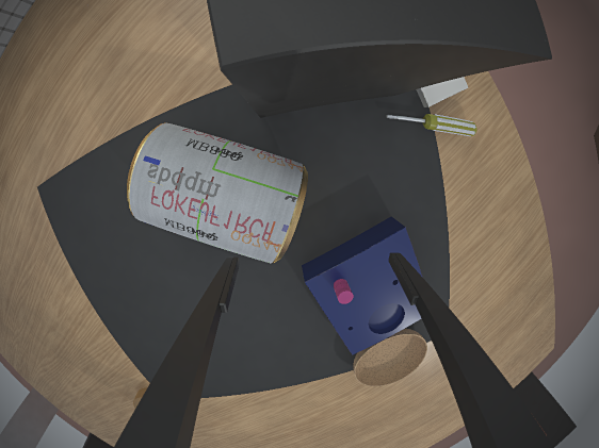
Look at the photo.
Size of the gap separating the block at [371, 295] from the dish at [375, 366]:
0.7 cm
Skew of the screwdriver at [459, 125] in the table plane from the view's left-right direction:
1°
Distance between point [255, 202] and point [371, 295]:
14.2 cm
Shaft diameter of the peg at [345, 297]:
1.2 cm
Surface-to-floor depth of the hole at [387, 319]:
0.8 cm
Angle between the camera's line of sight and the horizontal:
71°
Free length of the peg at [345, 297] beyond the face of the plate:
1.9 cm
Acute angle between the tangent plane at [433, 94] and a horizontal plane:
0°
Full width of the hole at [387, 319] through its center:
3.9 cm
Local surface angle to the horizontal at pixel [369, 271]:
0°
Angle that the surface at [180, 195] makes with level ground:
2°
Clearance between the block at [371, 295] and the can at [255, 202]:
3.7 cm
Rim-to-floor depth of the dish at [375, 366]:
2.0 cm
